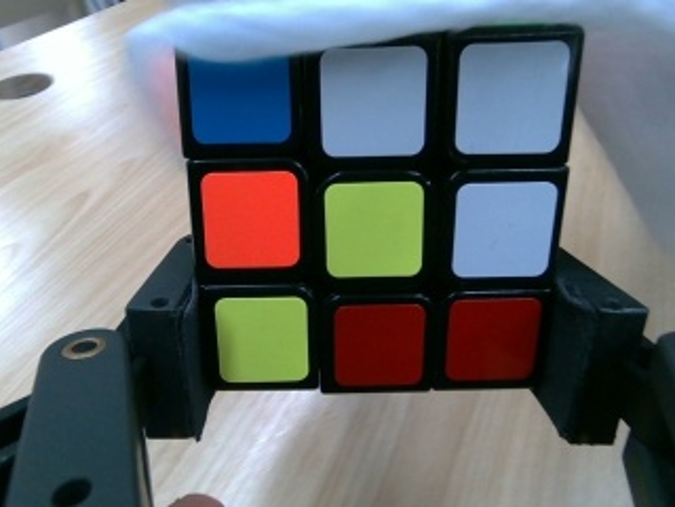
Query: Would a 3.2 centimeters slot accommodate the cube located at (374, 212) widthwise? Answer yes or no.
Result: Yes.
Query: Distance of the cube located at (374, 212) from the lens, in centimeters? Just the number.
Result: 7.7
